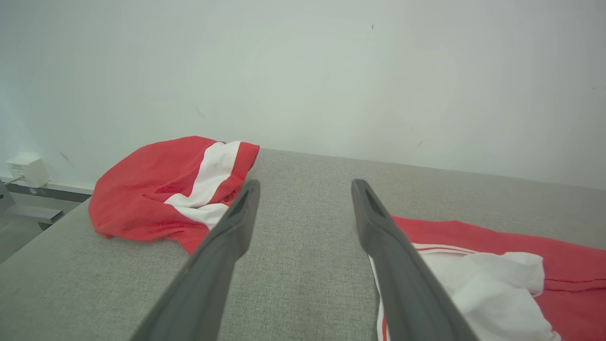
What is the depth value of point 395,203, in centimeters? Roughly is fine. 32 centimeters
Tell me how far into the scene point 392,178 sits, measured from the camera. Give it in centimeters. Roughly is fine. 39 centimeters
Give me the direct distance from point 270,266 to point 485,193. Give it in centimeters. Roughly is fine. 37 centimeters
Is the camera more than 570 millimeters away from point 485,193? No
